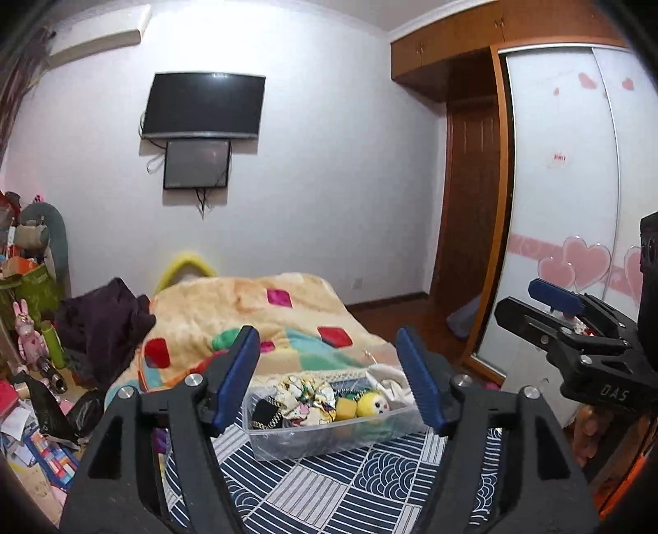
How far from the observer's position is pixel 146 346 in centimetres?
54.1

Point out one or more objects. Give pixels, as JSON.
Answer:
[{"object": "bed", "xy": [312, 484]}, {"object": "dark garment", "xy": [103, 316]}, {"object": "clear plastic bin", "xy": [329, 440]}]

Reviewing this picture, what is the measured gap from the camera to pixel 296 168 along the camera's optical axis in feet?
5.15

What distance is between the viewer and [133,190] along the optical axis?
1.11 m

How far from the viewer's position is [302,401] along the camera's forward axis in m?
0.28

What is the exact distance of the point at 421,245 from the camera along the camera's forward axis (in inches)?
91.30

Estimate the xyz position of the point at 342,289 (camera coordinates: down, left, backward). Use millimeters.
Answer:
(192, -104, -2012)

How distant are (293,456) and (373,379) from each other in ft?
0.54

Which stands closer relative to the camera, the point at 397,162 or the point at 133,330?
the point at 133,330

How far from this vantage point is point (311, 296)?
3.075 ft

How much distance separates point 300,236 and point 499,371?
5.126 ft

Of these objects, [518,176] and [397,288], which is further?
[397,288]

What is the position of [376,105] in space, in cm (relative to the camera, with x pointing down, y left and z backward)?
(-127.7, -37.9, -169.8)

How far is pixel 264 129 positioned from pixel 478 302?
1914 millimetres

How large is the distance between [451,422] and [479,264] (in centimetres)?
218.3

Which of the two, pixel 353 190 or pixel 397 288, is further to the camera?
pixel 397 288

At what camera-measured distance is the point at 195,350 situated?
0.59m

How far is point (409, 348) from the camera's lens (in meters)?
0.11
